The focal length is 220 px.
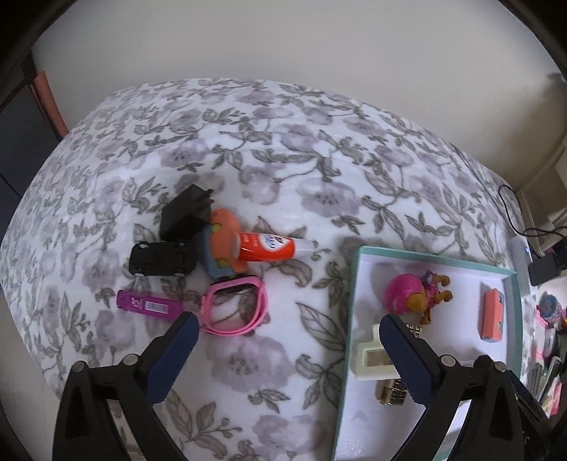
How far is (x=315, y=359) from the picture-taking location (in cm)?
17.6

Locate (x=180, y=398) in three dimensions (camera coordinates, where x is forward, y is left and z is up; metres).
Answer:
(0.149, 0.100, -0.138)

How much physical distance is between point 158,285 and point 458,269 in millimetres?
339

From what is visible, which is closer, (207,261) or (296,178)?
(207,261)

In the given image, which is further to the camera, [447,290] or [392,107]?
[392,107]

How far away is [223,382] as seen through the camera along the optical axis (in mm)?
162

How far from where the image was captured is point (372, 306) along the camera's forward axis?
0.638ft

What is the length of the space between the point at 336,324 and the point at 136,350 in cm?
20.1

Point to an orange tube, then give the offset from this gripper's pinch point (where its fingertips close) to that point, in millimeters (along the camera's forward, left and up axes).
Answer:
[268, 246], offset (51, 16, 37)

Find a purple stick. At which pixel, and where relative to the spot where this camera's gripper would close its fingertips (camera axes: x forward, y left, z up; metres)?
[149, 301], offset (0.044, 0.132, -0.016)

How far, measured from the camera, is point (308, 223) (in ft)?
0.754

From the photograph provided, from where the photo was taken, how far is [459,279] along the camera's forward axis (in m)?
0.209

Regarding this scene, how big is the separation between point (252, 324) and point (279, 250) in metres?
0.068

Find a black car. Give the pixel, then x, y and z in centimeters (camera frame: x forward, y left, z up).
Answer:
(163, 262), at (17.8, 11.4, -1.3)

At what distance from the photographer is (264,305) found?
0.591 feet

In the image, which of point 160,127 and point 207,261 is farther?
point 160,127

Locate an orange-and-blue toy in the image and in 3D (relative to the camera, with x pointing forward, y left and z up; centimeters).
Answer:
(222, 245), at (19.3, 6.0, 0.4)

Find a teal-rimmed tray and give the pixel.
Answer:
[354, 301]

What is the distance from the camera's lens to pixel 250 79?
37.4cm

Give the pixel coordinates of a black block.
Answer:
(184,213)

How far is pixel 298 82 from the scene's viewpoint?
1.196 feet

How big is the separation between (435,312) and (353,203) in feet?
0.522

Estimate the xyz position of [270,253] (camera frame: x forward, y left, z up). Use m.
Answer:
(0.182, 0.014, -0.004)
